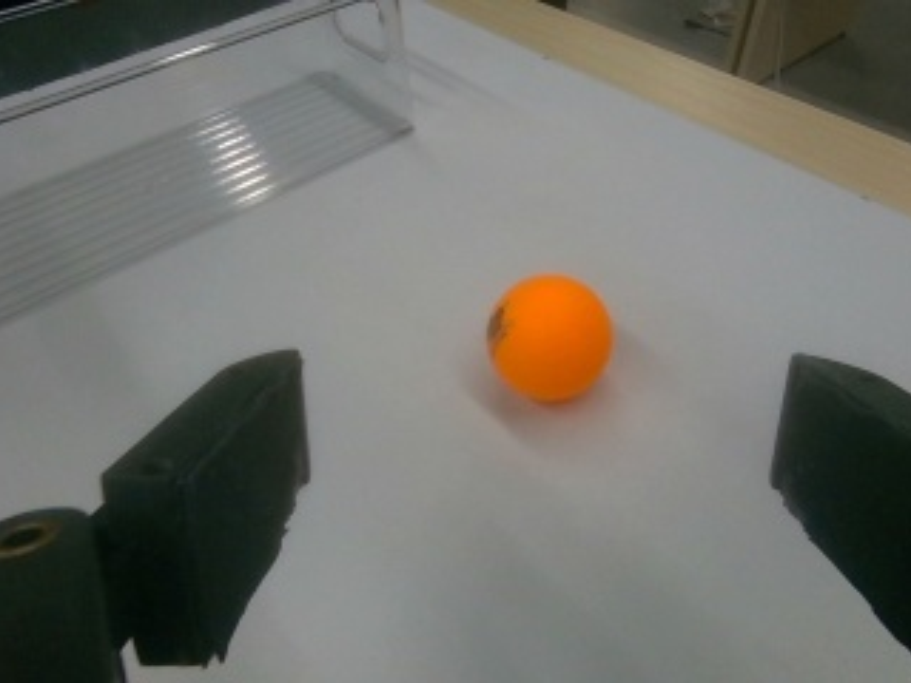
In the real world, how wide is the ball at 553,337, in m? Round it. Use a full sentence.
To fit around the ball at 553,337, the fingers should spread 0.04 m.
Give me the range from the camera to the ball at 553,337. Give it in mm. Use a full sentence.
The ball at 553,337 has a depth from the camera of 189 mm.
